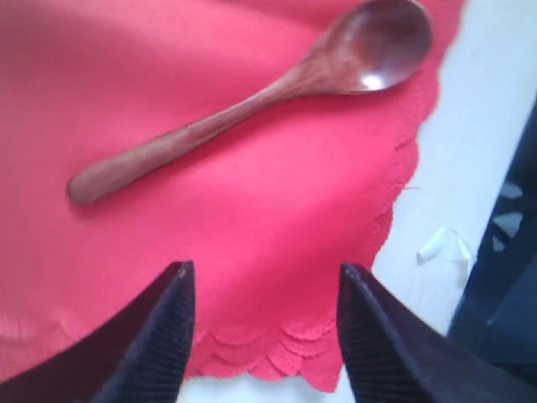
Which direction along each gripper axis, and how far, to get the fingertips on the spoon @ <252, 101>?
left: 0.8cm, then up: 3.9cm, then forward: 9.7cm
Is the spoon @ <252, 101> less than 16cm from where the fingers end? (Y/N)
Y
